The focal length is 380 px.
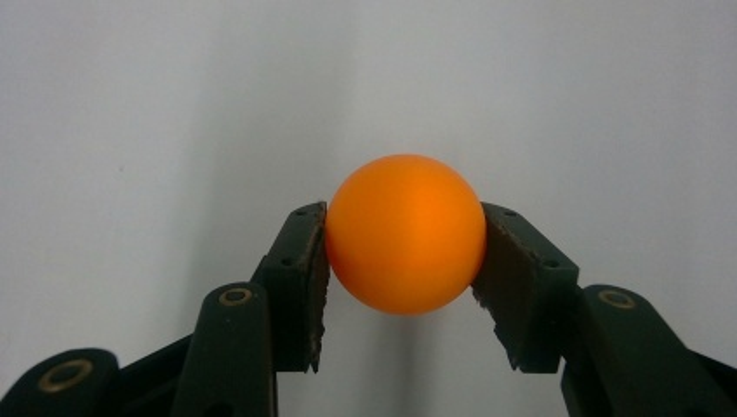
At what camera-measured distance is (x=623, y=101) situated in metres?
0.158

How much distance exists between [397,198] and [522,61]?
0.406 feet

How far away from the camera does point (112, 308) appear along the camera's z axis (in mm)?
167

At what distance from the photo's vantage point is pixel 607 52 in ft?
0.528

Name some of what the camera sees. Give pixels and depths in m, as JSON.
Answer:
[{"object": "orange ball", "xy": [405, 235], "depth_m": 0.074}]

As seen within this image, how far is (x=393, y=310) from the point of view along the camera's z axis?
79 mm

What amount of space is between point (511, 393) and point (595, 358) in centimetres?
10.6

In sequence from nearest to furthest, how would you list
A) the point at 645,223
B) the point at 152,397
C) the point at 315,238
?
the point at 152,397, the point at 315,238, the point at 645,223

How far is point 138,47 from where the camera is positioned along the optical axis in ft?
0.602

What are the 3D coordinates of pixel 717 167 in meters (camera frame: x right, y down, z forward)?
(0.140, -0.017, 0.150)

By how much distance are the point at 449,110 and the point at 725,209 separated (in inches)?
4.55

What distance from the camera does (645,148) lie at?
154mm

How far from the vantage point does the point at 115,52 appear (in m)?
0.184

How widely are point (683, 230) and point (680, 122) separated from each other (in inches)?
1.75

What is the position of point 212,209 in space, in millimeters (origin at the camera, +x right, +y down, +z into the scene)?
(-70, 0, 169)

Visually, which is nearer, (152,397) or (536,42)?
(152,397)

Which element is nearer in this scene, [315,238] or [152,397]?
[152,397]

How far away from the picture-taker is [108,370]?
5.2 cm
